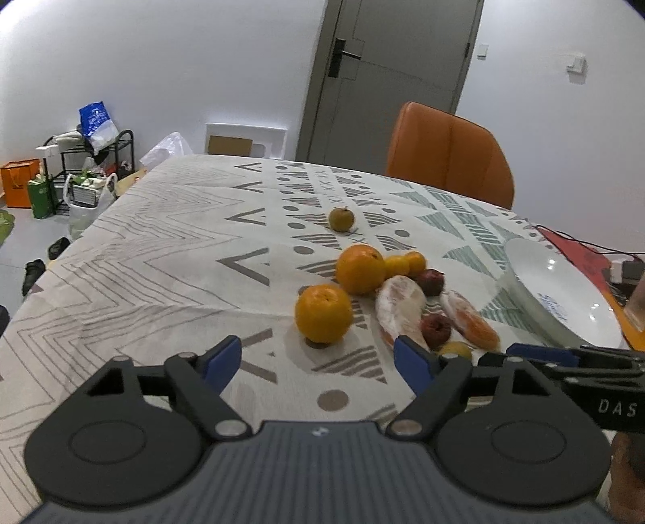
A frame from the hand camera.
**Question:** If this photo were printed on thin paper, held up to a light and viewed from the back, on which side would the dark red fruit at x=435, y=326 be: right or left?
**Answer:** Left.

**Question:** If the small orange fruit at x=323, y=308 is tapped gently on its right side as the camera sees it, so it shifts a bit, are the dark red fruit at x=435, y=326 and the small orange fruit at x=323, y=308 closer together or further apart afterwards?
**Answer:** Further apart.

